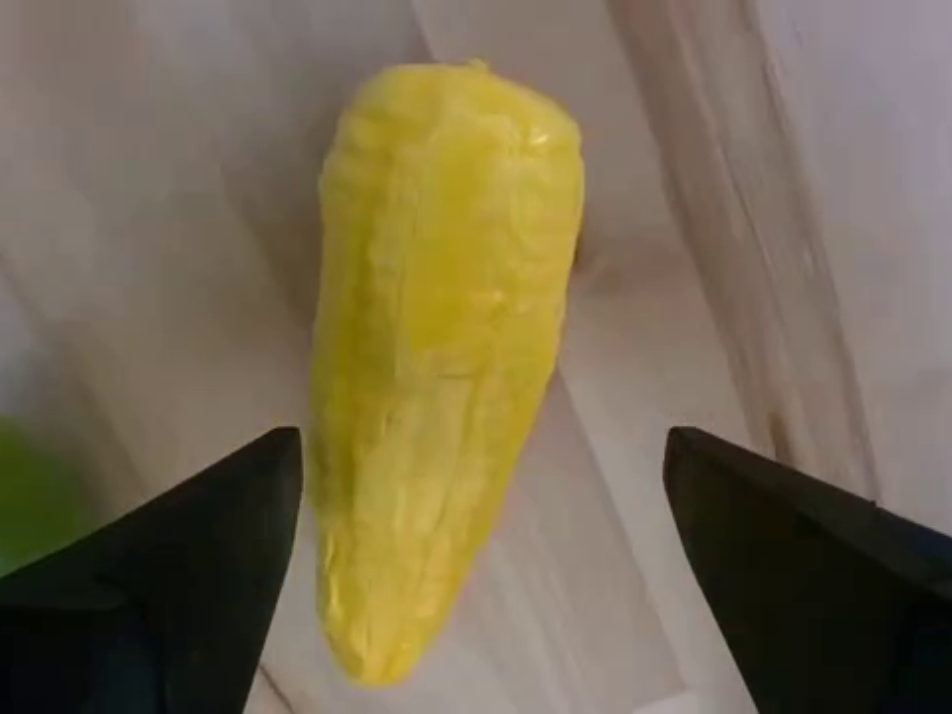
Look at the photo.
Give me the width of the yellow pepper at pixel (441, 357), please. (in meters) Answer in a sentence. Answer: The yellow pepper at pixel (441, 357) measures 0.04 metres across.
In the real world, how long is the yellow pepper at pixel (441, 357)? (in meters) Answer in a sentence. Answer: The maximum extent of the yellow pepper at pixel (441, 357) is roughly 0.10 metres.
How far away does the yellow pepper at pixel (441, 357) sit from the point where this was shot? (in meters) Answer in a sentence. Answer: The z-distance from the camera to the yellow pepper at pixel (441, 357) is 0.09 metres.
